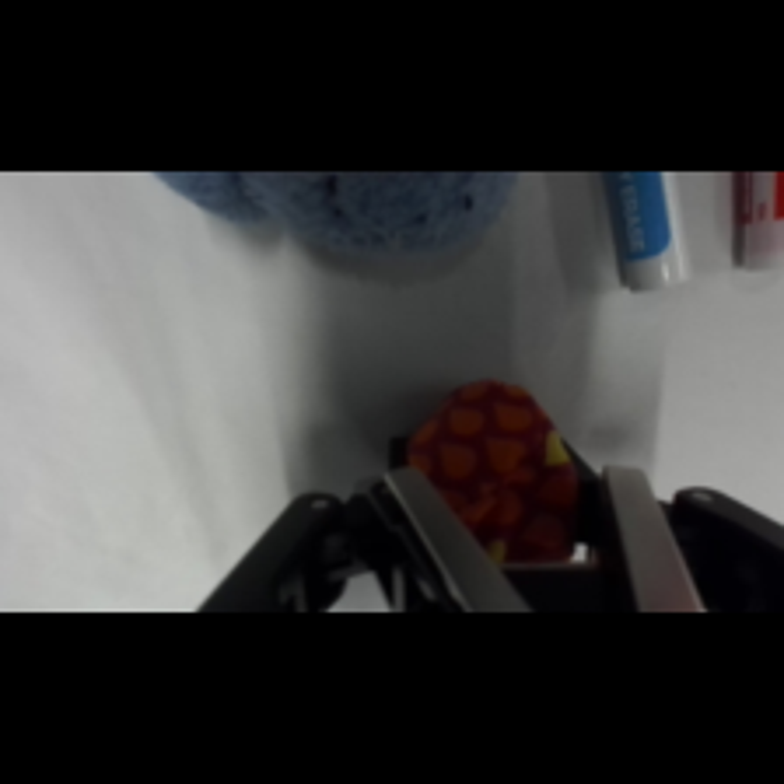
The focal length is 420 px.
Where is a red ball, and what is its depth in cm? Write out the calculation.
Position in the image: (495, 463)
Edge pixels: (446, 404), (573, 544)
Size in the image = √((573 − 446)² + (544 − 404)²) = 189 px
Real size ≈ 5.3 cm
Distance = focal length × real size ÷ size in the image = 420 × 5.3 ÷ 189 = 11.8 cm
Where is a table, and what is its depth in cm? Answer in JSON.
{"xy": [159, 386], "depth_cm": 15.7}
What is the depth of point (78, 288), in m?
0.147
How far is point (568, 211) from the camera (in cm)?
14.4
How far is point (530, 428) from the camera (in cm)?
12.4
